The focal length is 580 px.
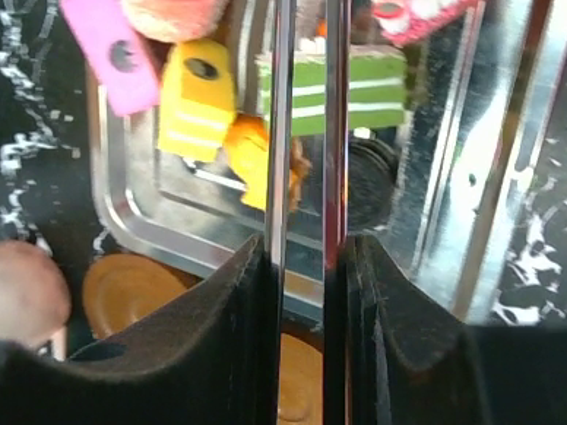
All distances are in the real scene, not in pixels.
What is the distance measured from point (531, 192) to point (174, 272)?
9.03 inches

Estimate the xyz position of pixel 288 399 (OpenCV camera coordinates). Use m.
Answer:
(0.004, 0.124, 0.390)

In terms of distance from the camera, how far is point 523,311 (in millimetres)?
294

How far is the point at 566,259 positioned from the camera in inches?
10.71

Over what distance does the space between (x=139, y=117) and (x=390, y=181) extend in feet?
0.54

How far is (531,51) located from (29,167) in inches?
13.60

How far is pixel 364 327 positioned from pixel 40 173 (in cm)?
38.7

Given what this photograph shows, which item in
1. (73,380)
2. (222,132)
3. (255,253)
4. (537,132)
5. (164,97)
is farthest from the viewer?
(164,97)

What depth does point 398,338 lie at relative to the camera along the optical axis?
0.08 meters

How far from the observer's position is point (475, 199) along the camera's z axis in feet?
0.92

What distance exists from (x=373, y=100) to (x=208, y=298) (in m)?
0.18

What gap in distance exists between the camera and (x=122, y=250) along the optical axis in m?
0.41

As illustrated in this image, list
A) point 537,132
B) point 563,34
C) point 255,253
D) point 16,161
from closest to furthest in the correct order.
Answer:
point 255,253
point 563,34
point 537,132
point 16,161

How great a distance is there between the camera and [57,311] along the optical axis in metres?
0.45

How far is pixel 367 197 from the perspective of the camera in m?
0.29

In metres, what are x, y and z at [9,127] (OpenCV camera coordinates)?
(-0.192, -0.060, 0.421)

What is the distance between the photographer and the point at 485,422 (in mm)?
32

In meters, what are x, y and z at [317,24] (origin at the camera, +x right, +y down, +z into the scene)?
(0.016, -0.087, 0.262)

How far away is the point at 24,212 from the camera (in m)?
0.45

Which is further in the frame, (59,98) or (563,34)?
(59,98)

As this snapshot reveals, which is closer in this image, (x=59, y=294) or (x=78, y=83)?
(x=78, y=83)

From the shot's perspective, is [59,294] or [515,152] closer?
[515,152]

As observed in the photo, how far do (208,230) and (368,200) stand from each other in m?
0.12
